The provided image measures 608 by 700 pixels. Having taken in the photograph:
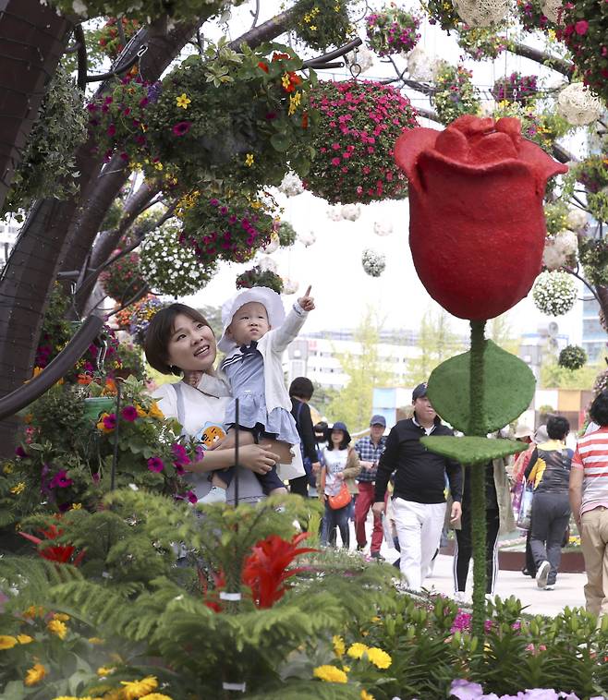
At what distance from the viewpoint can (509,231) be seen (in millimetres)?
2854

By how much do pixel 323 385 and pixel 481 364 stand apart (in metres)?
65.8

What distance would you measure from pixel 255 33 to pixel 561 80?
5.76 m

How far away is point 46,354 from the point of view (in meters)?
6.09

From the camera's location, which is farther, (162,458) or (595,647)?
(162,458)

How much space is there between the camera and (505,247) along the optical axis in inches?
112

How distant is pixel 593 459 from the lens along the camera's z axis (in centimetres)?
665

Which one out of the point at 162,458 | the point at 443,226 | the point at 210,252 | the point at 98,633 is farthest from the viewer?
the point at 210,252

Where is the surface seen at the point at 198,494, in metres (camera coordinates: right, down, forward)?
(-0.43, 0.58, 4.37)

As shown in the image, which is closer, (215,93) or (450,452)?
(450,452)

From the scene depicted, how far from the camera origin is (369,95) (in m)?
6.57

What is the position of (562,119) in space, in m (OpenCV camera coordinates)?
(2.64, -2.36, 11.12)

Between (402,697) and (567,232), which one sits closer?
(402,697)

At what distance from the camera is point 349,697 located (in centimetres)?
212

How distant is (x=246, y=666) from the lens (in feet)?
7.13

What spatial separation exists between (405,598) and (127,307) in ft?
37.4

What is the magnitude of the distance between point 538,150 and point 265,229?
4.57m

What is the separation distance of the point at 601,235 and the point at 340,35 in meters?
8.80

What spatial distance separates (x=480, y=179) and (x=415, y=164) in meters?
0.19

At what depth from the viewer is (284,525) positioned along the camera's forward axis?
2244 mm

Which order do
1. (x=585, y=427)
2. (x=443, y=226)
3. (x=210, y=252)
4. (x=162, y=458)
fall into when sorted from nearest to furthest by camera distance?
(x=443, y=226) → (x=162, y=458) → (x=210, y=252) → (x=585, y=427)

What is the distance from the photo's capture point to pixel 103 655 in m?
2.40

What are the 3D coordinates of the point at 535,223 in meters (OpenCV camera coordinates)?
(0.62, -0.34, 2.90)
